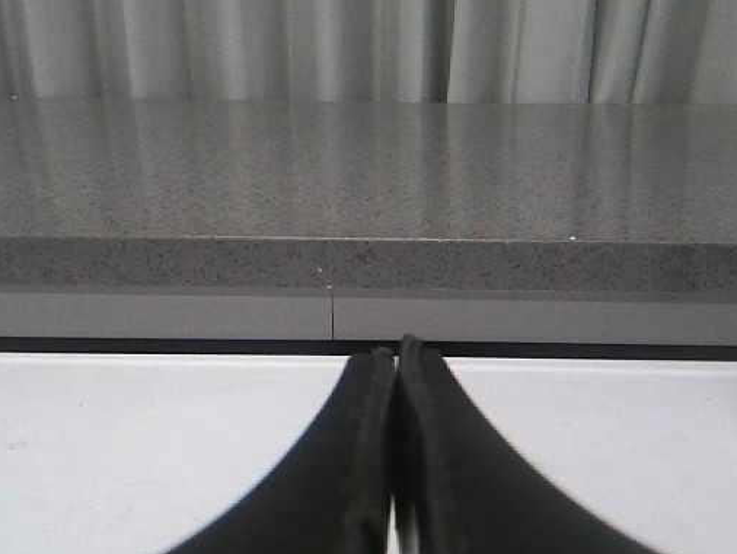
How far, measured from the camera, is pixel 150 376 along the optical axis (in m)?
0.527

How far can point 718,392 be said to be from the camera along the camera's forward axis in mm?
494

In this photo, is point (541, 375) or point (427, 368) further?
point (541, 375)

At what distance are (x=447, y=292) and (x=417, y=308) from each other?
0.027 meters

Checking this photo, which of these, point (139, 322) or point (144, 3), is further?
point (144, 3)

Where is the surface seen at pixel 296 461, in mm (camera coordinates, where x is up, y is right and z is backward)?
(-22, -8, -86)

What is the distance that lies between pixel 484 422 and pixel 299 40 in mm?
1053

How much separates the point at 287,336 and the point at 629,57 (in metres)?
0.760

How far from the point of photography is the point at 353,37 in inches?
41.77

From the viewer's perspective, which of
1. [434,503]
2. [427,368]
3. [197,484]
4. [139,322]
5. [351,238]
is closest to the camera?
[434,503]

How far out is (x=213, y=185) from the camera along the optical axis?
64.9 centimetres

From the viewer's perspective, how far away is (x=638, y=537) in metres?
0.371

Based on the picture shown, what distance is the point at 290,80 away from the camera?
110.2 cm

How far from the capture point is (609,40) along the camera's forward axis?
103.2 centimetres

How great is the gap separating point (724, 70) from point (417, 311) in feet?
2.697

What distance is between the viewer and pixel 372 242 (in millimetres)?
510

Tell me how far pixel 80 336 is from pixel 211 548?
0.534 meters

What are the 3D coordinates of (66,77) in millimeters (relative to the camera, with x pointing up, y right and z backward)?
(305, -462, -1102)

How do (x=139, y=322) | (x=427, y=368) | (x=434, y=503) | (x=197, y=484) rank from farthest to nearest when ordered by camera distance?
(x=139, y=322) > (x=197, y=484) > (x=427, y=368) > (x=434, y=503)

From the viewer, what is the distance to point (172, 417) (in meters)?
0.478

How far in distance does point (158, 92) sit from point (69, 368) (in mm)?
671

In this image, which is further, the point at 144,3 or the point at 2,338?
the point at 144,3

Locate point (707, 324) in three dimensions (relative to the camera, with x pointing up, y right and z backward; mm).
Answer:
(-35, 253, -531)
